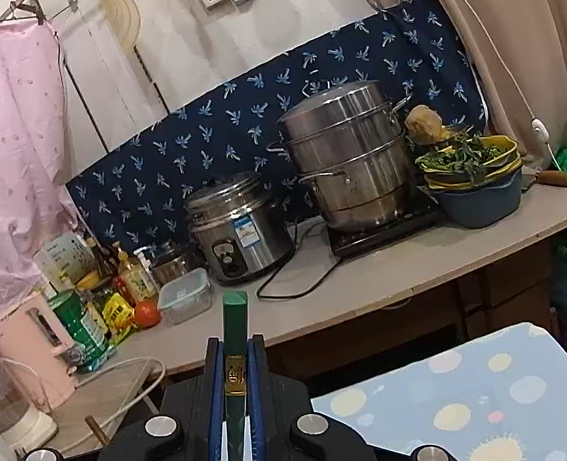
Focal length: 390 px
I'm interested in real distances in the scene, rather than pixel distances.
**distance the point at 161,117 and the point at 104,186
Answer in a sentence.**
The 3D distance between the point at 161,117 and the point at 104,186 comes to 322mm.

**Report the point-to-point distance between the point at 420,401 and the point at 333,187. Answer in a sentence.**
The direct distance between the point at 420,401 and the point at 333,187 works out to 530mm.

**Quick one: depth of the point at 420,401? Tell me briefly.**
The point at 420,401 lies at roughly 458mm from the camera.

